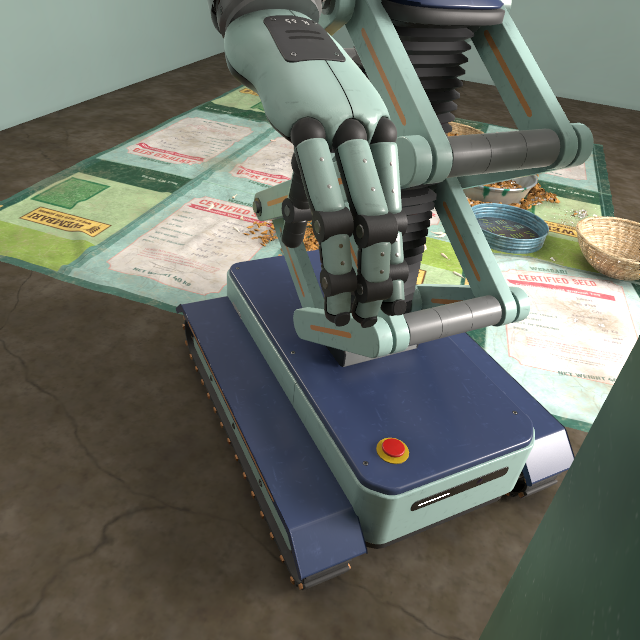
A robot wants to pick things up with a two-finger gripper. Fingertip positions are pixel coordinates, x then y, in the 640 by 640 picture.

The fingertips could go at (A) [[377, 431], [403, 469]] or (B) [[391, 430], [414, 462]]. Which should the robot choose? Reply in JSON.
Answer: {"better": "A", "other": "slips"}

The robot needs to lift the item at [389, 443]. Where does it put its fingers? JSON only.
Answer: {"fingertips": [[383, 469], [399, 432]]}

